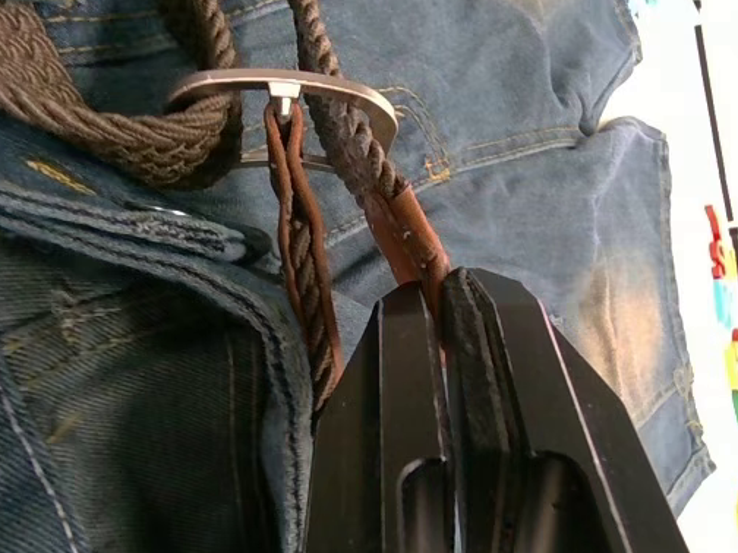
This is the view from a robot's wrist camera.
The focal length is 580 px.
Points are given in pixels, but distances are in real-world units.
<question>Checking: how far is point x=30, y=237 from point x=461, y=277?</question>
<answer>~3.2 inches</answer>
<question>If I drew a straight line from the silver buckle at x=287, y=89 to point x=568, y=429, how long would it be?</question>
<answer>~2.9 inches</answer>
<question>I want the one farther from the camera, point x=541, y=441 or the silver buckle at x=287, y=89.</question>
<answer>the silver buckle at x=287, y=89</answer>
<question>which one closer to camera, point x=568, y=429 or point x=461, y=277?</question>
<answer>point x=568, y=429</answer>
